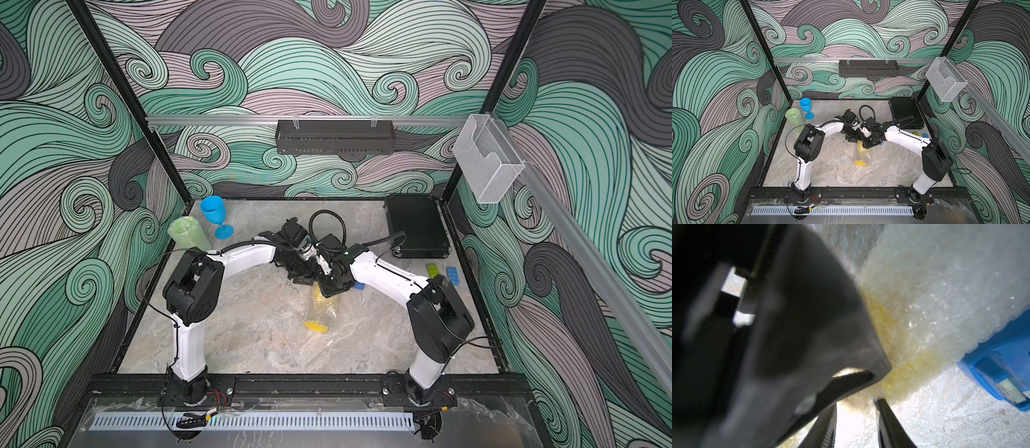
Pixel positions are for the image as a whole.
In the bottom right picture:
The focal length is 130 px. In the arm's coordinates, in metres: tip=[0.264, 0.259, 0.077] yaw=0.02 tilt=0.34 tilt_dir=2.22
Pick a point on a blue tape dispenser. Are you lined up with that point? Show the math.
Blue tape dispenser: pixel (999, 363)
Spot straight below the gripper: (866, 364)
Offset right in the picture ~ 0.113 m
Offset up in the picture ~ 0.027 m
Picture right, in the arm's axes = (cos(yaw), sin(yaw)) = (cos(0.02), sin(0.02)) = (1.000, 0.020)
Picture up, in the arm's axes = (-sin(yaw), cos(yaw)) = (-0.020, 1.000)
Move = offset right * picture right + offset up * picture up = 0.113 * (1.000, 0.020) + 0.027 * (-0.020, 1.000) = (0.112, 0.029) m
Target = tip + move = (0.264, 0.259) + (0.112, 0.029) = (0.376, 0.288) m
Length of the move = sqrt(0.112**2 + 0.029**2) = 0.116 m
Lined up (within 0.02 m)? 0.116 >= 0.02, so no
